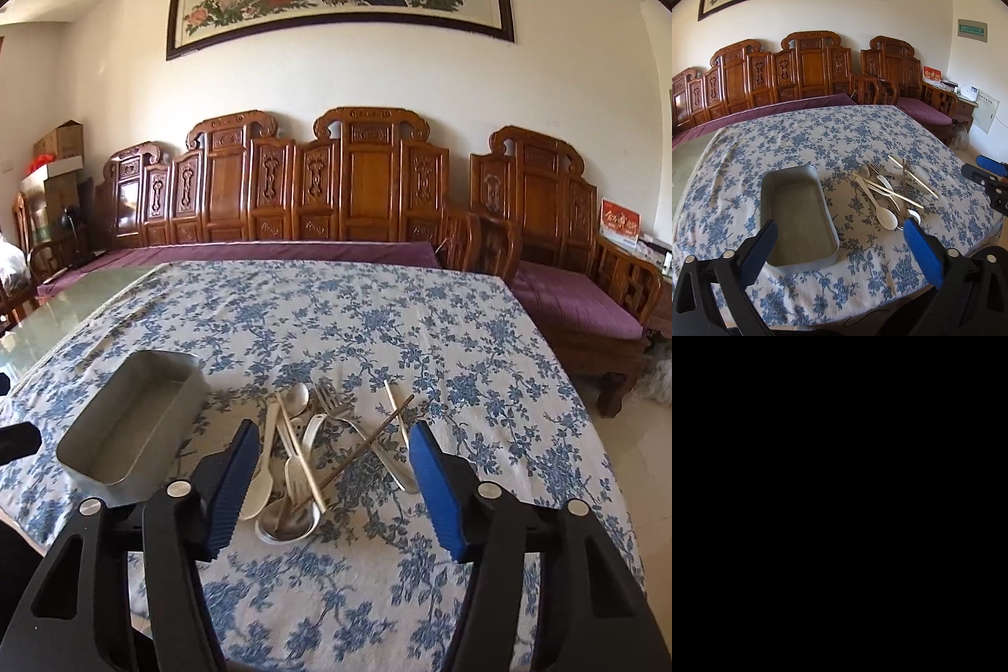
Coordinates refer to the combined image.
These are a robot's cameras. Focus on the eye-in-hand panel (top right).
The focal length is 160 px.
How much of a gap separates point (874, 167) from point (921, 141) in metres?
0.275

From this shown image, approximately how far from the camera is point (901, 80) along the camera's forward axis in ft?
4.532

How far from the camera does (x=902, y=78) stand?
1373 mm

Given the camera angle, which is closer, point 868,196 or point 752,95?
point 868,196

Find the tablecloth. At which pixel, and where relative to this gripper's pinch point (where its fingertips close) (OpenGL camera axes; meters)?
(794, 134), offset (-0.166, 0.163, -0.427)

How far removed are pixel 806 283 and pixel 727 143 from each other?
60.2 centimetres

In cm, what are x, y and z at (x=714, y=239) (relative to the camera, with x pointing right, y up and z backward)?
(-27.5, -15.2, -23.9)

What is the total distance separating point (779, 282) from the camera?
20.1cm

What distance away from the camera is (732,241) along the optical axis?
24.6 cm

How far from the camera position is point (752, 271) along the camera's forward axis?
6.7 centimetres

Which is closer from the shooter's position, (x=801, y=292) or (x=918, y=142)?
(x=801, y=292)

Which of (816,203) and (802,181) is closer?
(816,203)

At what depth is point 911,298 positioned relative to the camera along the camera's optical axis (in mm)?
194

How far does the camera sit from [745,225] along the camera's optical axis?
27.9 centimetres

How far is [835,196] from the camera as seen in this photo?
352 mm

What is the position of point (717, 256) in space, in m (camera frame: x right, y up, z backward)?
(-0.251, -0.175, -0.212)

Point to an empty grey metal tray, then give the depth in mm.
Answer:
(800,214), 310 mm

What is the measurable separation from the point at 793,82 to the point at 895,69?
100.0cm

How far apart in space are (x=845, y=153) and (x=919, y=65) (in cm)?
163.3
